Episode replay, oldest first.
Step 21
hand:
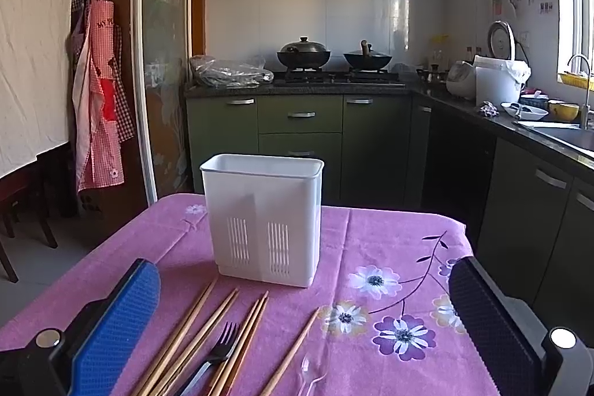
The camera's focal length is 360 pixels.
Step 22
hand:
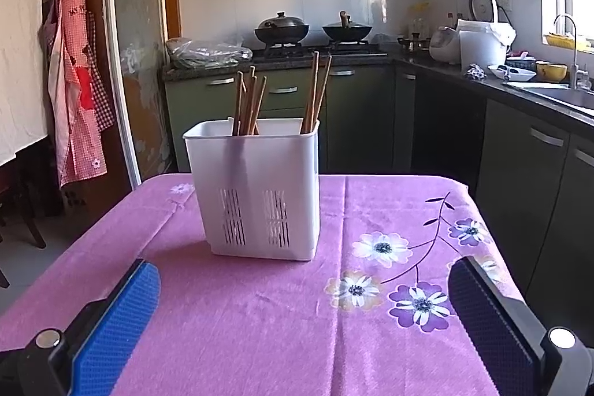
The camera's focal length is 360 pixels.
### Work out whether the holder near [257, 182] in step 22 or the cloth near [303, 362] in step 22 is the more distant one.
holder

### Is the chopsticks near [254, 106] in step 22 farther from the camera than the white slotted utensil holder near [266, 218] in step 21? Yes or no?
No

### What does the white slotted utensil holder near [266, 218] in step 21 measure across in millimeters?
142

